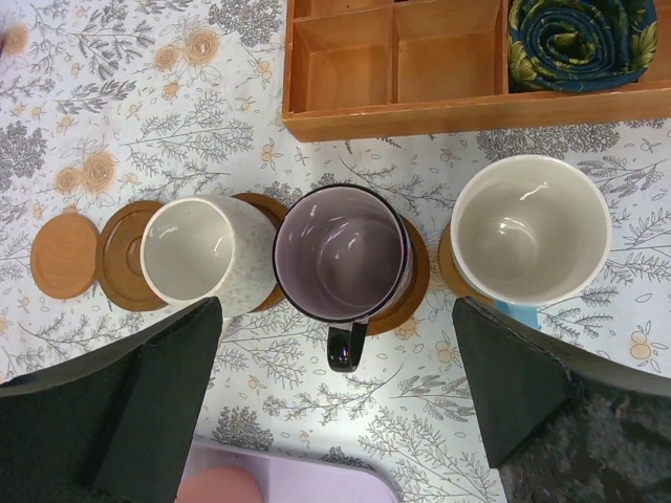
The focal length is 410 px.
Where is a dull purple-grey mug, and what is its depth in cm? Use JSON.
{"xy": [343, 250], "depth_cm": 34.7}
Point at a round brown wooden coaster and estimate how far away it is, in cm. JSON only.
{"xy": [64, 245], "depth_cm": 42.6}
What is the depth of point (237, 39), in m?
0.408
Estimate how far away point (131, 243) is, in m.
0.406
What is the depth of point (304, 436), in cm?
34.9
